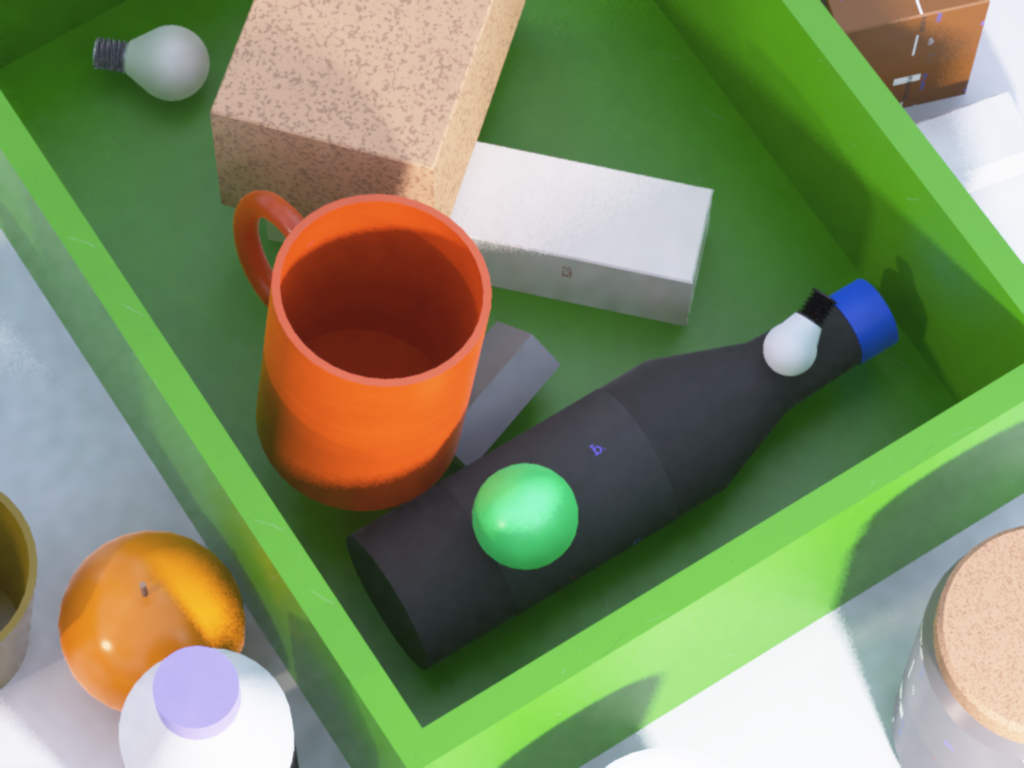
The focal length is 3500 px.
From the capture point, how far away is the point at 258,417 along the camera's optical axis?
135.0cm

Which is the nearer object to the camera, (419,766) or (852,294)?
(419,766)

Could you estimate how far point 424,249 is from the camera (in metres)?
1.316

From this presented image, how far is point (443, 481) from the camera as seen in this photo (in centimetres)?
135.5

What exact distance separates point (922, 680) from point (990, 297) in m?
0.153

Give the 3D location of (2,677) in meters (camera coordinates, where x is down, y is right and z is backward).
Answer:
(0.113, -0.197, -1.353)

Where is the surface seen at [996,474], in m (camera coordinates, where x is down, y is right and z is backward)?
(0.035, 0.188, -1.359)

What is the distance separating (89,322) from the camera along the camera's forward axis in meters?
1.362

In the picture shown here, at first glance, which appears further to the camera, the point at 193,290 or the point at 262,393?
the point at 193,290

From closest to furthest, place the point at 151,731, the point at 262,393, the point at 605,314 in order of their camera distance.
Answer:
the point at 151,731 → the point at 262,393 → the point at 605,314

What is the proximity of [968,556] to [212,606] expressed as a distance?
285mm

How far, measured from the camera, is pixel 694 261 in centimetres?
139.8

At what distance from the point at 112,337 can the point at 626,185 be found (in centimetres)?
22.3

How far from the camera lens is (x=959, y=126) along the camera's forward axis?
1.452 metres

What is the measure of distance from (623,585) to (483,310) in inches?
6.40

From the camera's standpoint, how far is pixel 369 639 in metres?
1.377

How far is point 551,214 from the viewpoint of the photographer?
4.611ft

